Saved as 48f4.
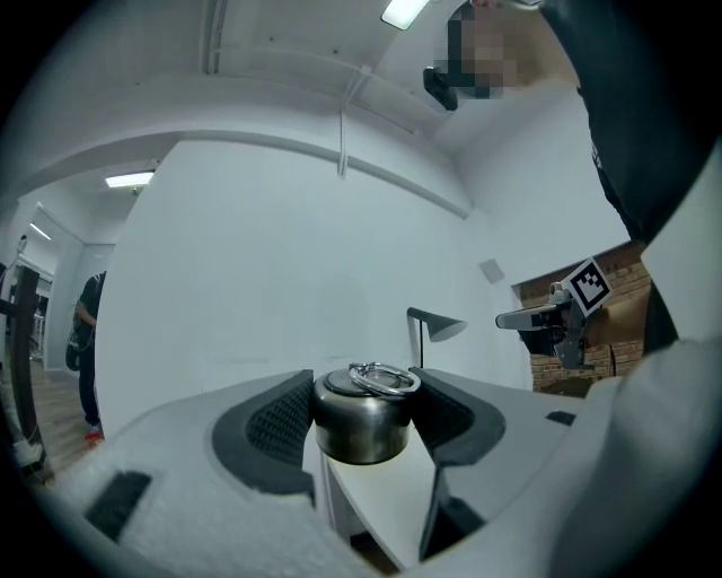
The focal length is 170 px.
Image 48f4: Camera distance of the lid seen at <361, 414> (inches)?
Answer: approx. 3.2in
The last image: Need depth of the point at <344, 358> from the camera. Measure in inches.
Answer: approx. 23.9in
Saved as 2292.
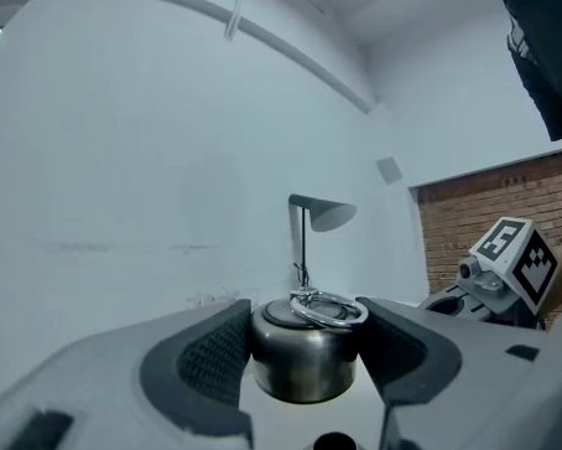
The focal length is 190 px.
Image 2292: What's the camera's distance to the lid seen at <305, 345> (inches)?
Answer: approx. 3.4in
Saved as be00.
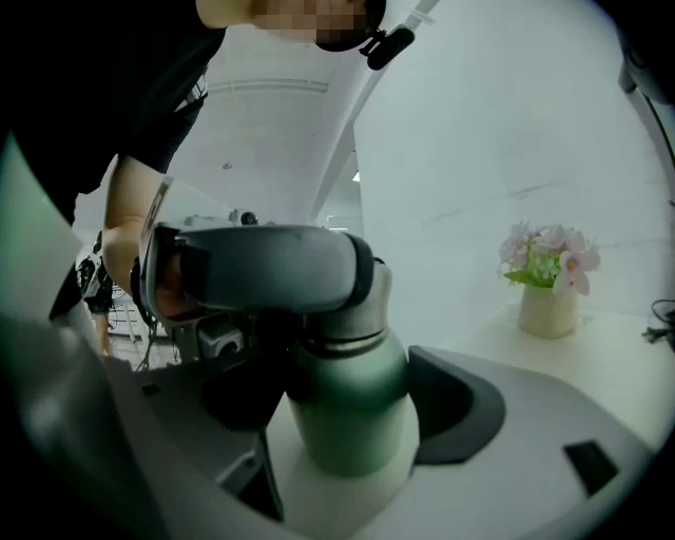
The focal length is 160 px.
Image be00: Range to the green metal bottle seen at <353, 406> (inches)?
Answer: approx. 2.2in
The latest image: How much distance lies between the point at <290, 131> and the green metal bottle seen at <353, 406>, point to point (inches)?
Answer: approx. 156.4in
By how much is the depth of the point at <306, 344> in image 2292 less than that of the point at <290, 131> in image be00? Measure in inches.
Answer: 99.4in
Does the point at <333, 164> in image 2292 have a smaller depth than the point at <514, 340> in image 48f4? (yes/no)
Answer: yes
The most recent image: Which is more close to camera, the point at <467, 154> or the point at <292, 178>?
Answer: the point at <467, 154>
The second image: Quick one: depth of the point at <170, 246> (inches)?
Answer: approx. 19.2in
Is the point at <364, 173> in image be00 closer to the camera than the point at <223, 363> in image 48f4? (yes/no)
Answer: no
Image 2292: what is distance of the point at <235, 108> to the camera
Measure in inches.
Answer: approx. 25.2in
